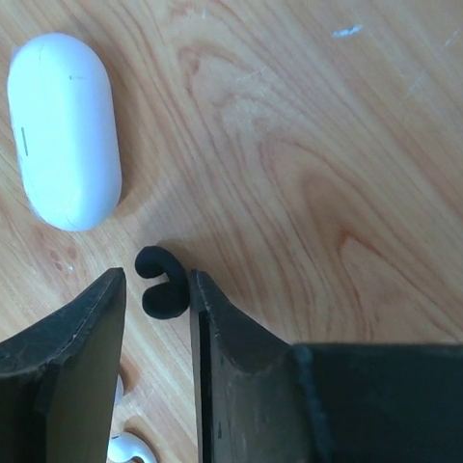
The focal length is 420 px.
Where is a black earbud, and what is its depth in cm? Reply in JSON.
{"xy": [165, 298], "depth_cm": 15.3}
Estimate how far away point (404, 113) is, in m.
0.110
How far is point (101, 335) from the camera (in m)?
0.104
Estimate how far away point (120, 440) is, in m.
0.187
